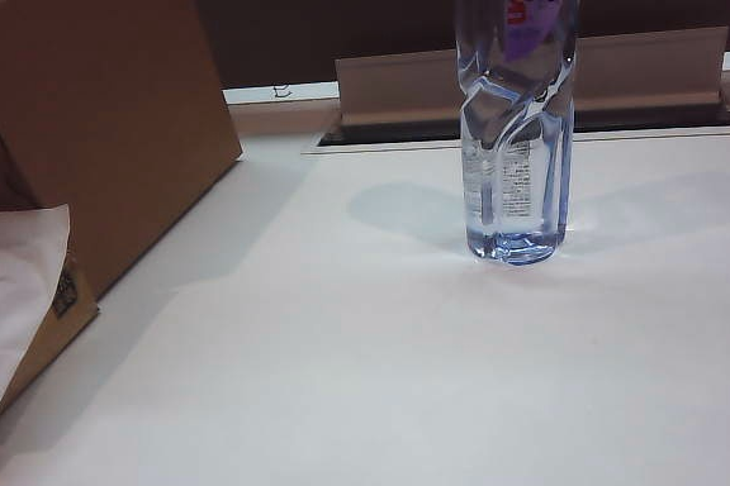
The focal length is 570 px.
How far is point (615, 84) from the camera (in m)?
0.554
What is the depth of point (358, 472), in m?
0.246
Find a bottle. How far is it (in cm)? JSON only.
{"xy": [513, 139], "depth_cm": 31.1}
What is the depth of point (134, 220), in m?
0.405
